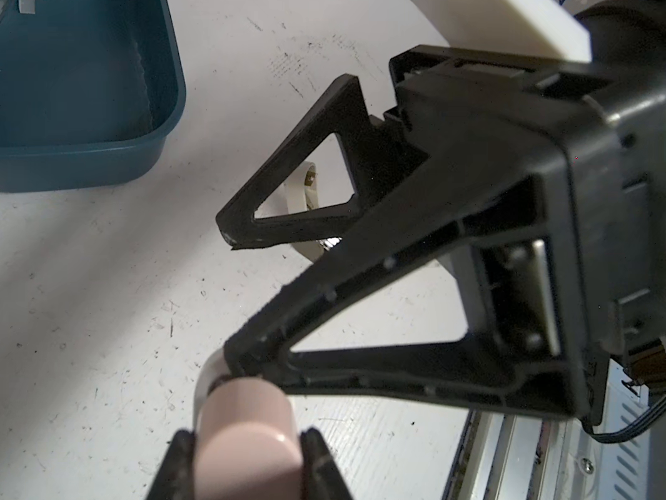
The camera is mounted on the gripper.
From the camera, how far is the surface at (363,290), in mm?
99 mm

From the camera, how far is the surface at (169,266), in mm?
286 mm

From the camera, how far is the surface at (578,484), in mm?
370 mm

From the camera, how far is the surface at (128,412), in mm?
244 mm

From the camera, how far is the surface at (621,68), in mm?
99 mm

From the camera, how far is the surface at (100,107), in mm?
301 mm

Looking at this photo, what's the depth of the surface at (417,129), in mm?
137 mm

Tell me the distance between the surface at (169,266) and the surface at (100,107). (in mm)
136 mm

